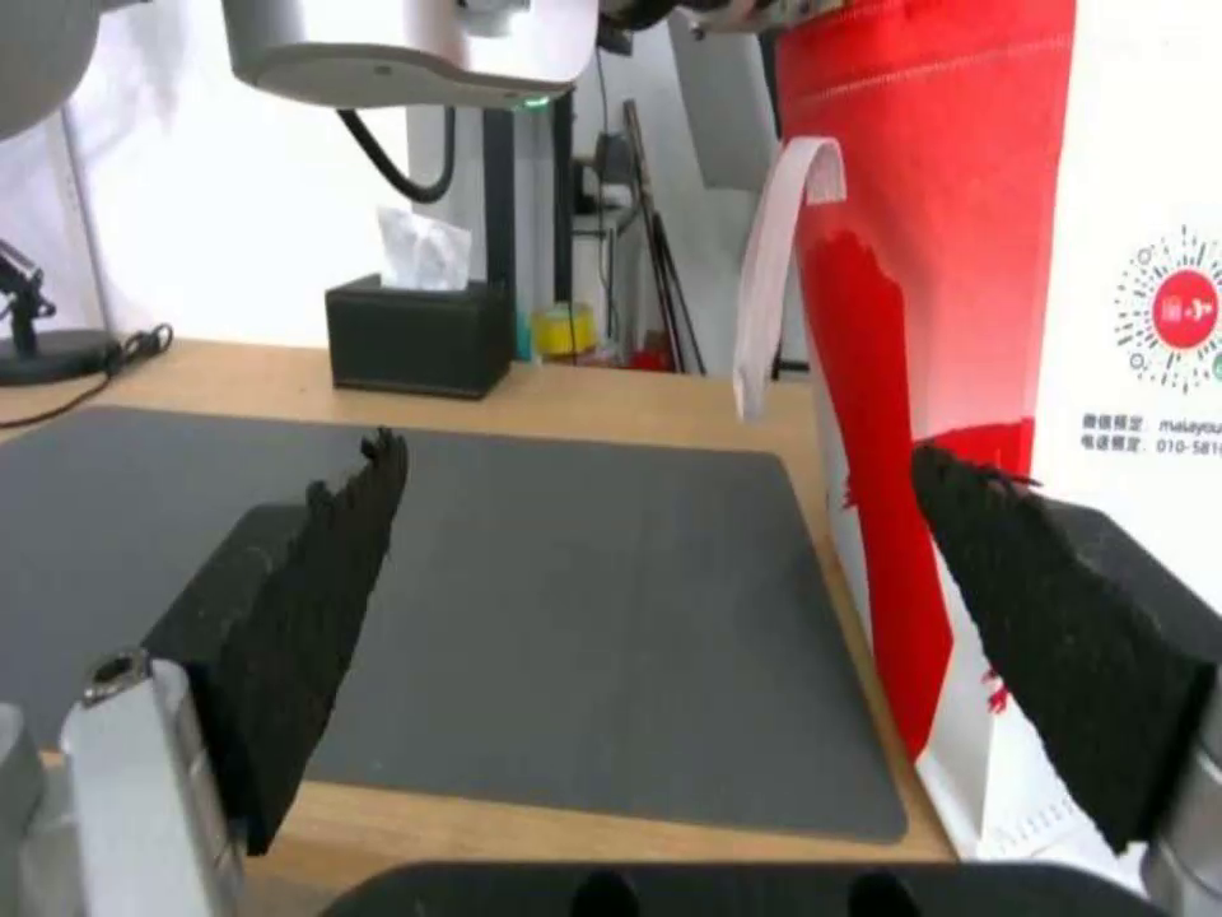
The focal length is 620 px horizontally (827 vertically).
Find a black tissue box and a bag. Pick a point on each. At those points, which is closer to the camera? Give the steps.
Black tissue box: at (418, 341), depth ~ 76.4 cm
Bag: at (1012, 275), depth ~ 24.1 cm
Depths: 24.1 < 76.4
Closer: bag
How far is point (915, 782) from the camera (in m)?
0.330
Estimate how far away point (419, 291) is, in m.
0.792
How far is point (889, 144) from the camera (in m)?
0.278
